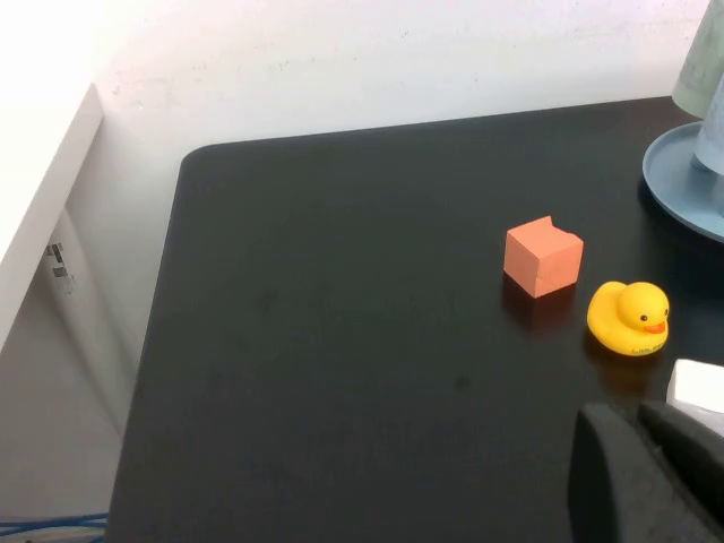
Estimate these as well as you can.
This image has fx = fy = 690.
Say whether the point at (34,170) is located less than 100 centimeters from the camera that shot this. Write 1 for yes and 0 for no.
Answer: 1
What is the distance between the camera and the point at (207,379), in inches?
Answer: approximately 17.4 inches
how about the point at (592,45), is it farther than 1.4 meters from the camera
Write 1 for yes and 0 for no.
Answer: 0
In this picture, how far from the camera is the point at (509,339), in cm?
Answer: approximately 45.4 centimeters
